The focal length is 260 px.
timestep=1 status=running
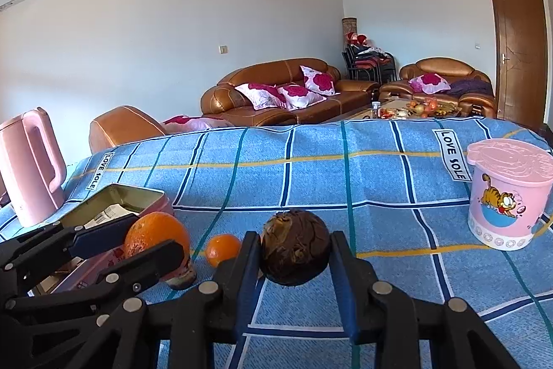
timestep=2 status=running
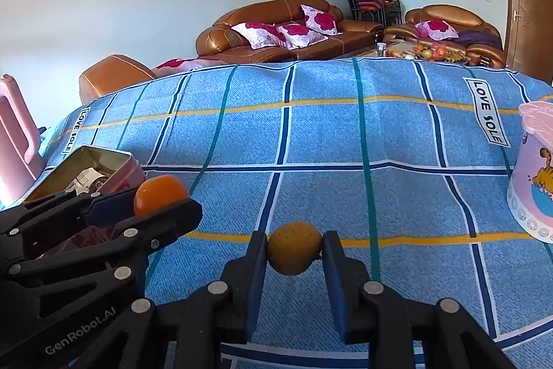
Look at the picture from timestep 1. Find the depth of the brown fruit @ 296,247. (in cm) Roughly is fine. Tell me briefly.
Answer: Estimated at 10cm.
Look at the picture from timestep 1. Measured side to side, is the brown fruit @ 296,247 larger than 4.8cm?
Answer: no
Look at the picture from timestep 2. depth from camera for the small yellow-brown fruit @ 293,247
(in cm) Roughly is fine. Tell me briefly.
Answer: Somewhere near 11cm.
